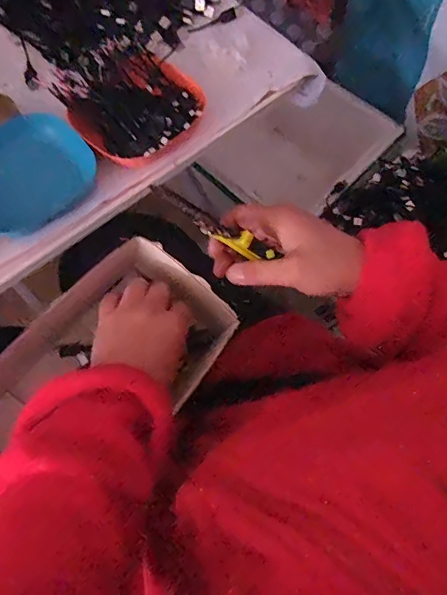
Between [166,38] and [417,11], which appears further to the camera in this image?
[417,11]

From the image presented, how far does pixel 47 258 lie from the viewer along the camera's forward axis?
500mm

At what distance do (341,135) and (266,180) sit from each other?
0.650 feet

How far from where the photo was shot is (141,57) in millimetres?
556

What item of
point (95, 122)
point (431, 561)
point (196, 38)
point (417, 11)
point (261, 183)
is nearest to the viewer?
point (431, 561)

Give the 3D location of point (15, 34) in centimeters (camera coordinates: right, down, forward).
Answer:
(-27.3, -34.7, 60.5)

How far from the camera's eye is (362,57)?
831mm

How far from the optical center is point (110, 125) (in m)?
0.497

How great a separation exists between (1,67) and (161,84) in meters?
0.221

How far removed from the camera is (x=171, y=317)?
400 mm

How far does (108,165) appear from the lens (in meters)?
0.498

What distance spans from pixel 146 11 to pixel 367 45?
425mm

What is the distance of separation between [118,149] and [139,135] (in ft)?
0.088

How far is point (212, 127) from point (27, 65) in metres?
0.254

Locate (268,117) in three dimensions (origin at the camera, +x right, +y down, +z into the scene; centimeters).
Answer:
(9.9, -39.6, 98.3)

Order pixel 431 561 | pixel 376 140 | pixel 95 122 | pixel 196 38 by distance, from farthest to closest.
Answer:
pixel 376 140, pixel 196 38, pixel 95 122, pixel 431 561

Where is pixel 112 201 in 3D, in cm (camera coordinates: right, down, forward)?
(-12.3, -10.9, 51.5)

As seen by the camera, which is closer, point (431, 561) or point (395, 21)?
point (431, 561)

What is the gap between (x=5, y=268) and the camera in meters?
0.482

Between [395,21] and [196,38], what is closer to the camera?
[196,38]

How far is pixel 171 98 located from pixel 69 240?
19.6 cm

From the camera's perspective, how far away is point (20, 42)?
0.598 metres

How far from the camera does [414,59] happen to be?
743mm
